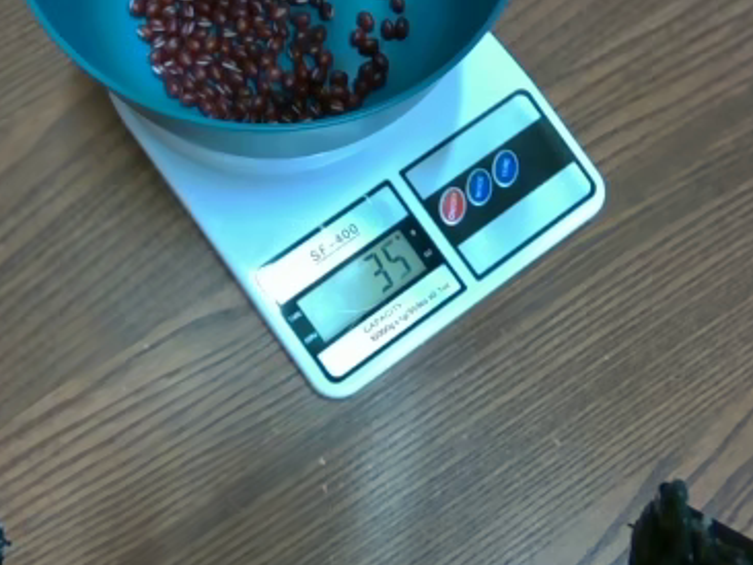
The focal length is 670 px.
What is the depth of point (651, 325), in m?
0.29
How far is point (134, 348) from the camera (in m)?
0.28
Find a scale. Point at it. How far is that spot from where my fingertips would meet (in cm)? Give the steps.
Where the fingertips would meet: at (319, 530), depth ~ 9.5 cm
Scale: at (371, 237), depth ~ 27.2 cm
Forward = object depth - fingertip depth = 27.2 - 9.5 = 17.7 cm
Right of the fingertips ~ 1.9 cm
Down from the fingertips ~ -5.7 cm
Distance = sqrt(forward**2 + right**2 + down**2) = sqrt(17.7**2 + 1.9**2 + (-5.7)**2) = 18.7 cm
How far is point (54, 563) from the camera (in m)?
0.26
